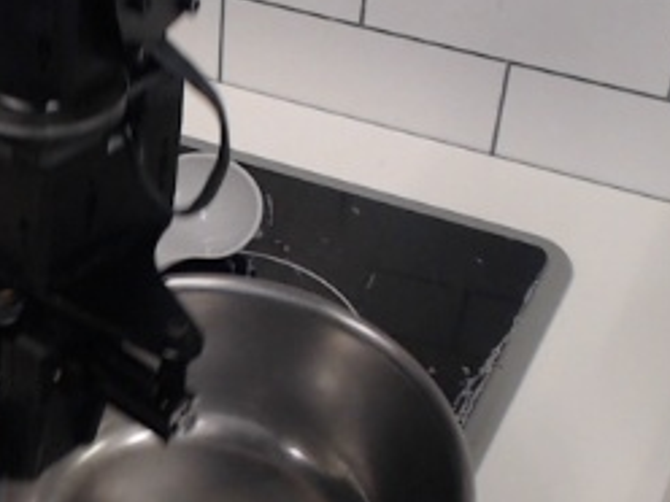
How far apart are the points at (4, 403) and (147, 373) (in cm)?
6.4
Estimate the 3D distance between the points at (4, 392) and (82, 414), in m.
0.024
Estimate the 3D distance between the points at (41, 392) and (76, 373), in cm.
1.0
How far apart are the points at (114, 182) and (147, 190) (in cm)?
1.4
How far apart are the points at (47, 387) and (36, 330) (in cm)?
1.4
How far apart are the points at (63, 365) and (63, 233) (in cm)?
3.3
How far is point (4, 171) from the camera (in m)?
0.367
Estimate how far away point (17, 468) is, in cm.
42.0
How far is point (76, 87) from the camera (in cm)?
34.8
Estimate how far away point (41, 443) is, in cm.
40.6
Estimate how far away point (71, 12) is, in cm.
33.4
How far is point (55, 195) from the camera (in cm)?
36.4
